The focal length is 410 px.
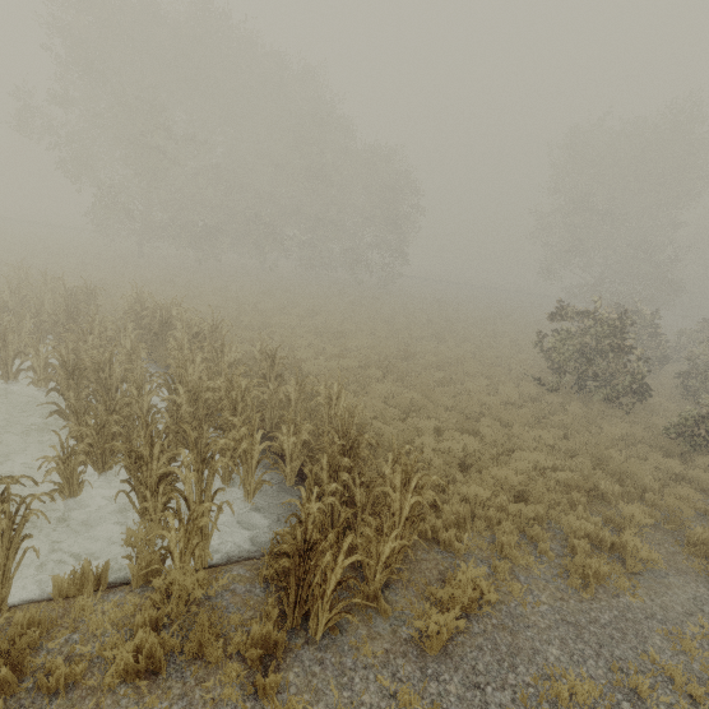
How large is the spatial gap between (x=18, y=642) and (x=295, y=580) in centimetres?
269

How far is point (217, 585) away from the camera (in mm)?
5093

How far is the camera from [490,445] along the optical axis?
1042 centimetres

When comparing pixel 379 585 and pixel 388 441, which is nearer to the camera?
pixel 379 585

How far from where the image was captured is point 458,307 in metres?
32.7

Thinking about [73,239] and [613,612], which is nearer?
[613,612]

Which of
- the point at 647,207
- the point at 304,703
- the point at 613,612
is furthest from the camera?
the point at 647,207

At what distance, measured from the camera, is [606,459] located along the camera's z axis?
420 inches

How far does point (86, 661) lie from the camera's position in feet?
13.8

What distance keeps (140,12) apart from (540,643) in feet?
108

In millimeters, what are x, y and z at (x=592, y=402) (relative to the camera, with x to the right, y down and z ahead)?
(8680, 1708, 15545)

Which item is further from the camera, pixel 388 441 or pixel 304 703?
pixel 388 441

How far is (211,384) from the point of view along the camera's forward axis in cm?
807

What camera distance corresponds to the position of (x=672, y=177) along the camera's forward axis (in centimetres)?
3026

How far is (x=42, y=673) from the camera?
3.81 meters

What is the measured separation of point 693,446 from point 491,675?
11.1 meters

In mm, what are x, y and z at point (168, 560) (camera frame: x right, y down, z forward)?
(-2785, 3061, 6104)

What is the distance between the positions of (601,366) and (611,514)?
7.71m

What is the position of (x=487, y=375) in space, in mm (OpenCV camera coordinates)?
(5322, 802, 16793)

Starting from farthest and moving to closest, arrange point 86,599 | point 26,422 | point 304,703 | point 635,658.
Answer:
1. point 26,422
2. point 635,658
3. point 86,599
4. point 304,703
